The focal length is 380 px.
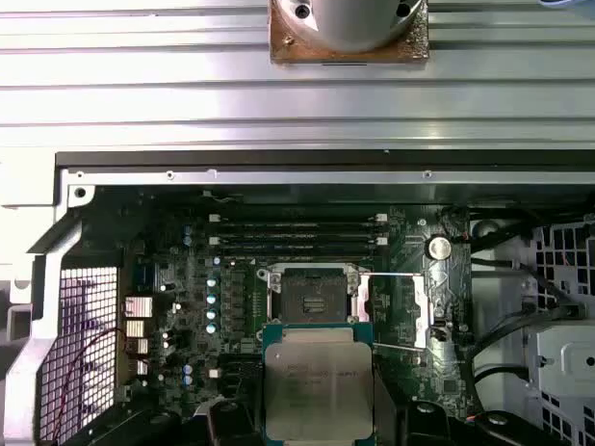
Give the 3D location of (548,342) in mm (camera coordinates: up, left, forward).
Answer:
(-82, -172, 259)

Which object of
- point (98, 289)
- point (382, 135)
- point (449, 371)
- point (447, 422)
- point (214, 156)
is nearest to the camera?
point (447, 422)

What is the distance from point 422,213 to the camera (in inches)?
13.79

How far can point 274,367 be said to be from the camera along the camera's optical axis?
0.150m

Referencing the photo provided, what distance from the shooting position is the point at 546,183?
0.200 metres

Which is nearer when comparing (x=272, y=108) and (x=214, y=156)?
(x=214, y=156)

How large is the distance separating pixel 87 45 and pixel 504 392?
53.1 cm

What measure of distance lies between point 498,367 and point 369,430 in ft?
0.840

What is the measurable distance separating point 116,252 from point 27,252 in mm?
97

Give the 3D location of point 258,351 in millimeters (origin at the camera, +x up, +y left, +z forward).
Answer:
(-115, 35, 342)

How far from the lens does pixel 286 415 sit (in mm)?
148

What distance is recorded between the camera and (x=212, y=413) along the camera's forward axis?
0.344 feet

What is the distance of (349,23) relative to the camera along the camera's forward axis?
1.106 ft

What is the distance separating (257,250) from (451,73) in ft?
0.849

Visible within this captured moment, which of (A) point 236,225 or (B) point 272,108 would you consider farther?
(B) point 272,108

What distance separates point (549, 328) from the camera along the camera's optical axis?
10.27 inches

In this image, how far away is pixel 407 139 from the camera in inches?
14.78

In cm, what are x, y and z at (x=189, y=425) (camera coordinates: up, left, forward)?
(-5.6, 3.0, 10.5)

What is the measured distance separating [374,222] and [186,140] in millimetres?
200

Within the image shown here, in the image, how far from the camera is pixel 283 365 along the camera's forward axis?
0.149 m

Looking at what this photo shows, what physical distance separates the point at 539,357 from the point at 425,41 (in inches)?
11.67

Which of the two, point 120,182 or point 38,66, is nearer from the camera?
point 120,182

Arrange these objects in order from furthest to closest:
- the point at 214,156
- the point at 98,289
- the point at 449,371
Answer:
1. the point at 449,371
2. the point at 98,289
3. the point at 214,156
